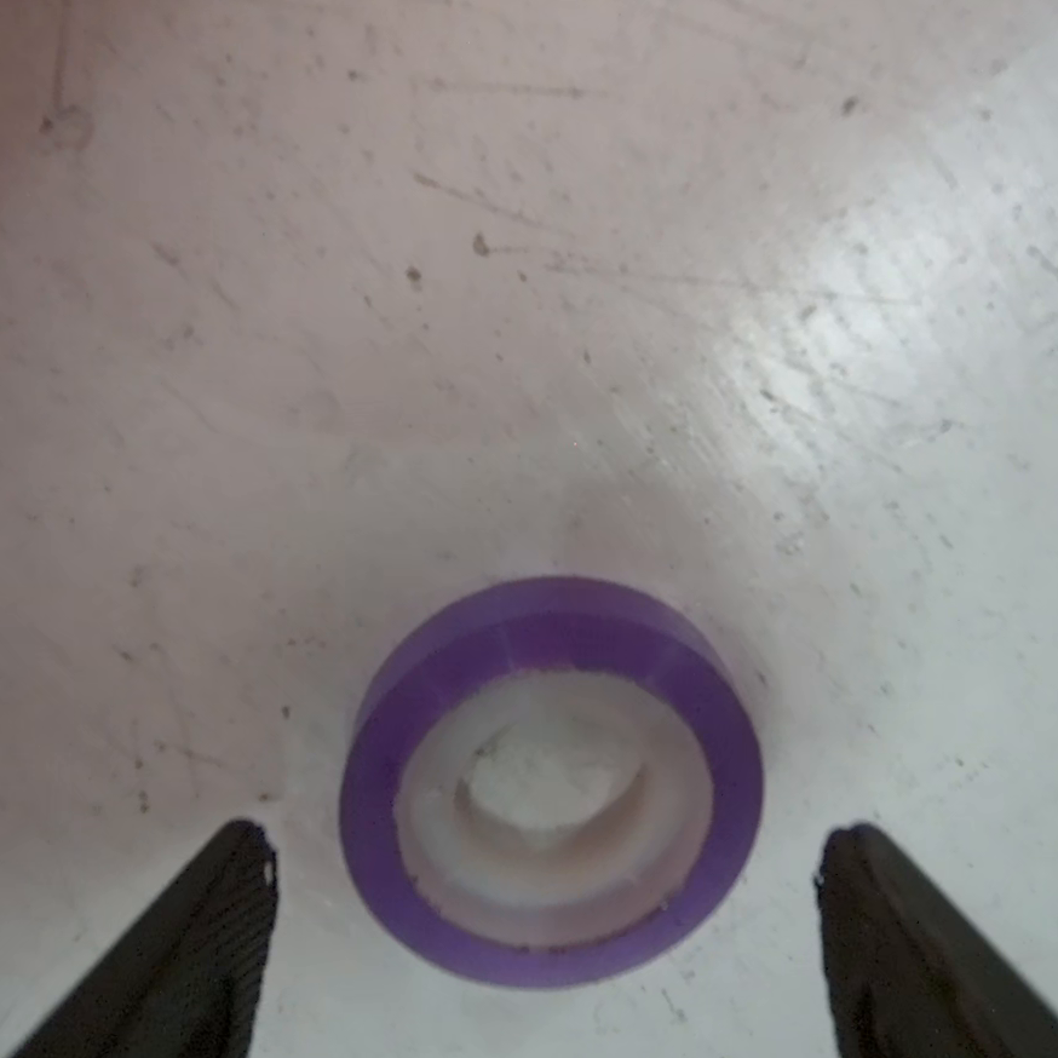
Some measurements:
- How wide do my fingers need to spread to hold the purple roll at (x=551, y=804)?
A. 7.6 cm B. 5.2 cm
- B.
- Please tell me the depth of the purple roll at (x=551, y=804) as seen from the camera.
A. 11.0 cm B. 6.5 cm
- A.
